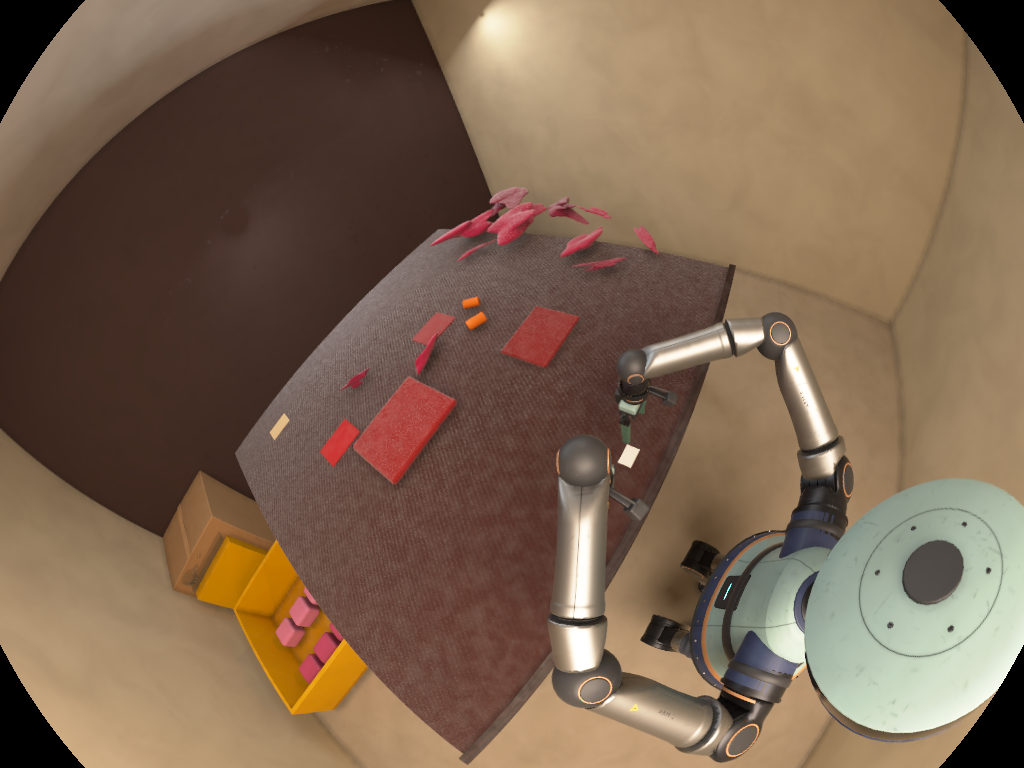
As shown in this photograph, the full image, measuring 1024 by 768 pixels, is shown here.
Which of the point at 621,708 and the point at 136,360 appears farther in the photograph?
the point at 136,360

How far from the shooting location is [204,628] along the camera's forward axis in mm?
1087

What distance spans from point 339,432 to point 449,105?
276.2 centimetres

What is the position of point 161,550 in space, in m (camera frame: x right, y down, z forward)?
(-2.390, 1.135, 1.279)

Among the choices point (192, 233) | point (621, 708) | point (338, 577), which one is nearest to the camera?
point (621, 708)

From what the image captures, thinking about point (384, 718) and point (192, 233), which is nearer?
point (384, 718)

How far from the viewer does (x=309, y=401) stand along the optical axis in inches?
58.17

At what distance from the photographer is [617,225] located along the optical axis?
8.444ft

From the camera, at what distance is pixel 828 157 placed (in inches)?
42.93

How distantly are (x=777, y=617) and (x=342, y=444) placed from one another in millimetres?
1397

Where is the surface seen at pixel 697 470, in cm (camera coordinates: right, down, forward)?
(91.5, 42.7, 150.5)

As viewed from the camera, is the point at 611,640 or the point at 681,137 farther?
the point at 681,137

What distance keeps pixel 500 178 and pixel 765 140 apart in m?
2.26

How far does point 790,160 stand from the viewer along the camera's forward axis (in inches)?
50.83

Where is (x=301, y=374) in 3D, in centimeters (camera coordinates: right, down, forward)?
(-114.2, -5.2, 164.1)

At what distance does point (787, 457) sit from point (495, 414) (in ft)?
4.96

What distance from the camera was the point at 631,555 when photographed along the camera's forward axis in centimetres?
137.8

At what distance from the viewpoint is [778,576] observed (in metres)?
0.35

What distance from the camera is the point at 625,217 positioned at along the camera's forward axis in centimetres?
246.3

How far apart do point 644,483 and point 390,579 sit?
780 mm

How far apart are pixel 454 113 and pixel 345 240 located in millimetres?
1509

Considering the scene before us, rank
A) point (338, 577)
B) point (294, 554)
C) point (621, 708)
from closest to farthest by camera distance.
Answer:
point (621, 708), point (338, 577), point (294, 554)

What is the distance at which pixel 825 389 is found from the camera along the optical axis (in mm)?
1452
